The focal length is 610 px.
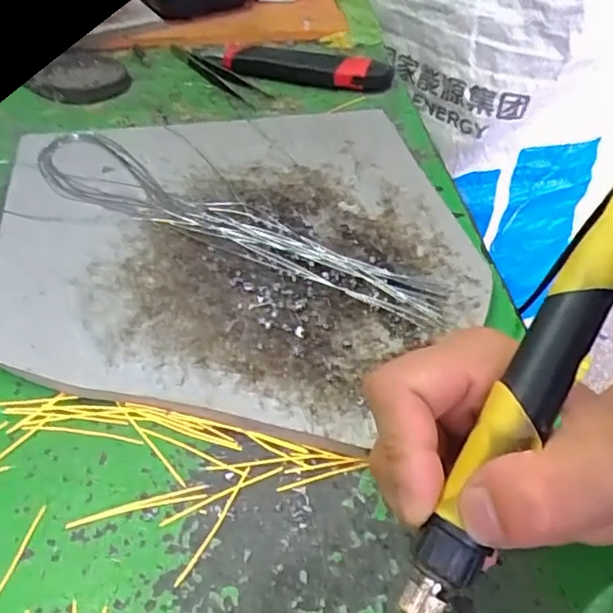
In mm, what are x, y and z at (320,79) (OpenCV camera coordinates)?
(12, -188, 501)

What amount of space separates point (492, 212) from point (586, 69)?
7.11 inches

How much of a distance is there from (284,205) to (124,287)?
109mm

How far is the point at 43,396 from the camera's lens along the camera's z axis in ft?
0.887

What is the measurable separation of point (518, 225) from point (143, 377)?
1.864 feet

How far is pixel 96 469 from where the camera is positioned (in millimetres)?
247

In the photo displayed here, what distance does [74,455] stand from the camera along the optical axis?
0.252 m

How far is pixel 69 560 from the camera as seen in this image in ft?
0.723

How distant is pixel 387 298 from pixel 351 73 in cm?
26.1

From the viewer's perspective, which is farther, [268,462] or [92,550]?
[268,462]

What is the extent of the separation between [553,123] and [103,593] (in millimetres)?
603

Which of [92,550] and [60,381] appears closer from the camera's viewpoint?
[92,550]

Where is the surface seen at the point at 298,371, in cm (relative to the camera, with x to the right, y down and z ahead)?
(-0.3, 2.9, 27.2)

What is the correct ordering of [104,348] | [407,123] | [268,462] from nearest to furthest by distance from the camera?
[268,462] → [104,348] → [407,123]

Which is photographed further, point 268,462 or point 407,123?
point 407,123

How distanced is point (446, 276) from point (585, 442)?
0.528ft

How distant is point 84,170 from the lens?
0.384m

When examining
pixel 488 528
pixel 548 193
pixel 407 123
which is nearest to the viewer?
pixel 488 528

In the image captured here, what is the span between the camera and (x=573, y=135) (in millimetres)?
655

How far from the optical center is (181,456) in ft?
0.829

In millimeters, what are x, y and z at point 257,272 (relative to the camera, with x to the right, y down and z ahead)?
(-26, -18, 318)

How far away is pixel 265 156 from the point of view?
15.92 inches

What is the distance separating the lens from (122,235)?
13.30 inches
